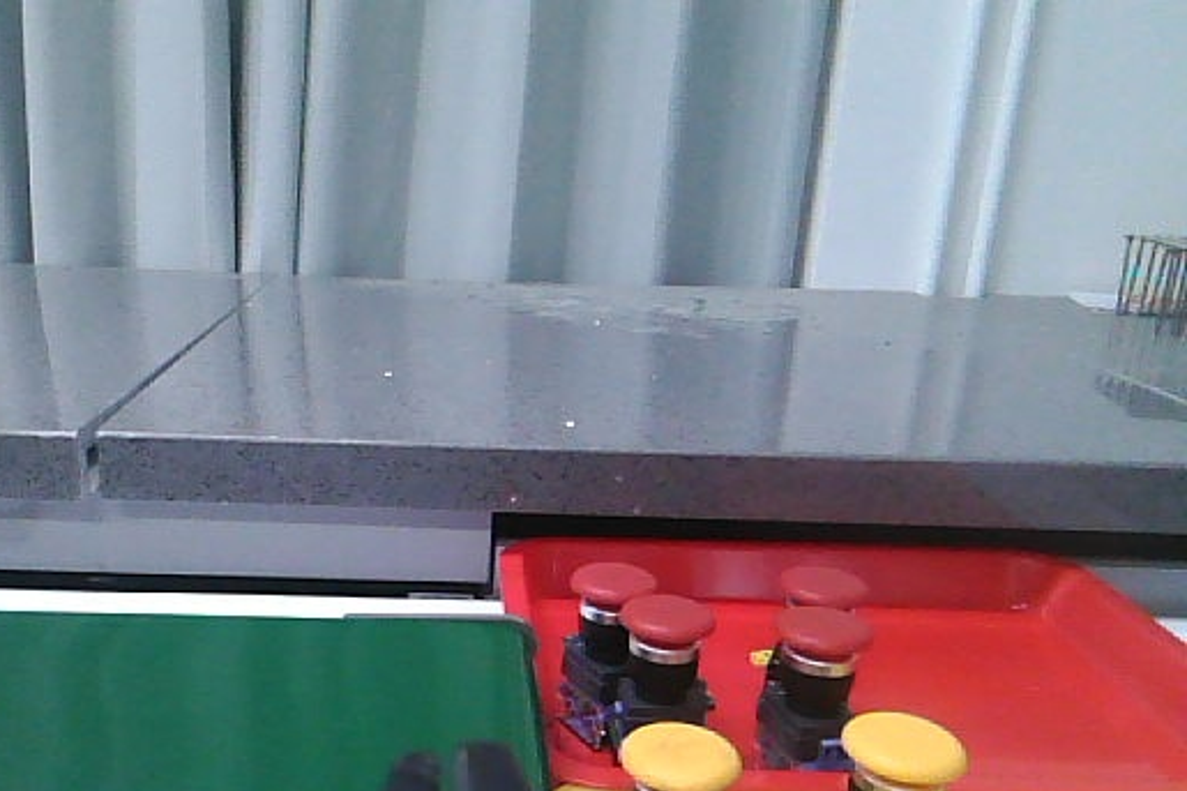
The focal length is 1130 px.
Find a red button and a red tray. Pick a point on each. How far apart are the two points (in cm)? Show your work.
Red button: pixel (662, 621), depth ≈ 45.3 cm
Red tray: pixel (1019, 651), depth ≈ 60.4 cm
Offset across the image ≈ 21.9 cm
Depth offset = 60.4 − 45.3 = 15.1 cm
Straight-line distance = √(offset across the image² + depth offset²) = √(21.9² + 15.1²) = 26.6 cm
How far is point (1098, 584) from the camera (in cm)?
61.6
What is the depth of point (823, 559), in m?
0.646
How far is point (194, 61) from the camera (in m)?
1.138
